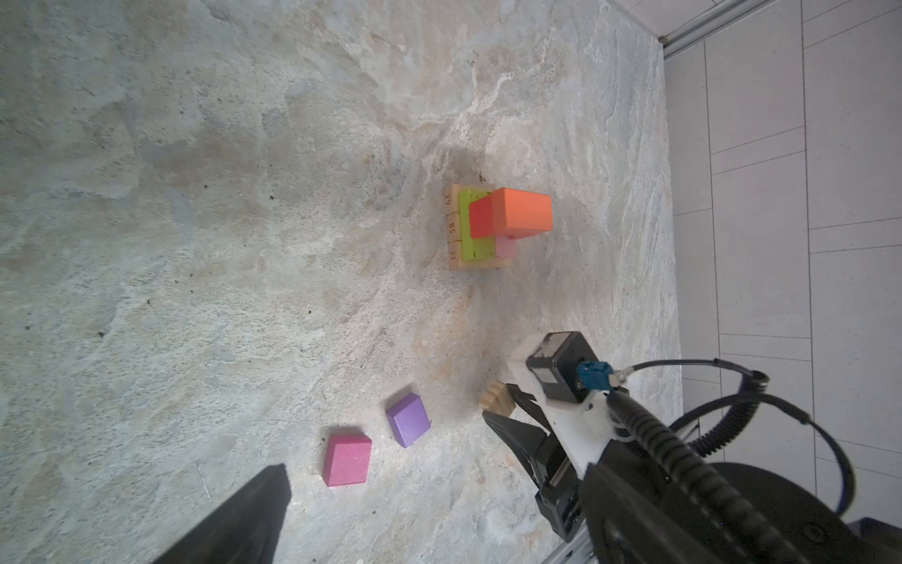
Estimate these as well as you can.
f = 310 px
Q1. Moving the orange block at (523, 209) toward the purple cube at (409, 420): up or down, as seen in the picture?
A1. down

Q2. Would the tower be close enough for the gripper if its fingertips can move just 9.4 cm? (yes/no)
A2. no

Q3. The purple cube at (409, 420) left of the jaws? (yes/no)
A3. yes

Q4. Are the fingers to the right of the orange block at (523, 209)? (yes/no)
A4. no

